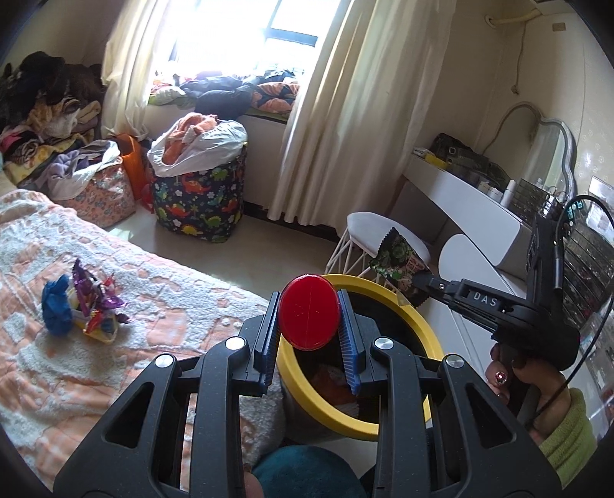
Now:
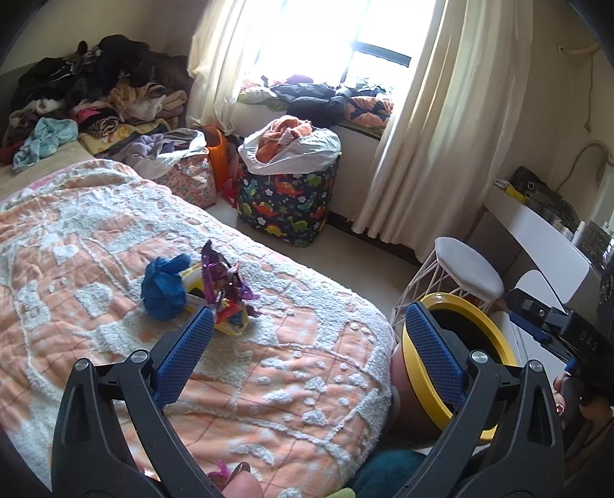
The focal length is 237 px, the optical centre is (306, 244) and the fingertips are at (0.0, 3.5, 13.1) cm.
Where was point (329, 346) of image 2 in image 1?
[197, 344]
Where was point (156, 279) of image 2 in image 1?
[48, 301]
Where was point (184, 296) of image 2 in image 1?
[70, 312]
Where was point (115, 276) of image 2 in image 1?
[27, 303]
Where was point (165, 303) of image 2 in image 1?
[57, 321]
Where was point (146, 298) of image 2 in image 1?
[45, 319]
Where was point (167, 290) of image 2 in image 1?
[56, 309]
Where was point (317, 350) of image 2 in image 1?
[184, 350]
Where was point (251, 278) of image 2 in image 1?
[129, 286]
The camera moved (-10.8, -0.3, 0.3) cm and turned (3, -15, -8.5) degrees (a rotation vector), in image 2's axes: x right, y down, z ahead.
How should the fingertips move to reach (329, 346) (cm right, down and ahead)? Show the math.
Same point in image 1: (197, 344)
Lens distortion: too large to triangulate
Depth ~ 26.2 cm
Right of the camera ~ 2.7 cm
Down from the camera ~ 12.1 cm
From the fingertips = (right, down, depth) - fingertips = (2.7, 12.1, 26.2) - (0.0, 3.5, 13.1) = (2.7, 8.6, 13.1) cm
Is that point where the fingertips would close? no
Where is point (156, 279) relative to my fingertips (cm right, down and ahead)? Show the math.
Same point in image 1: (48, 301)
Lens distortion: too large to triangulate
Depth ~ 20.9 cm
Right of the camera ~ -15.6 cm
Down from the camera ~ 3.7 cm
From the fingertips = (right, down, depth) - fingertips = (-15.6, 3.7, 20.9) - (0.0, 3.5, 13.1) = (-15.6, 0.2, 7.8) cm
Is that point where the fingertips would close? no
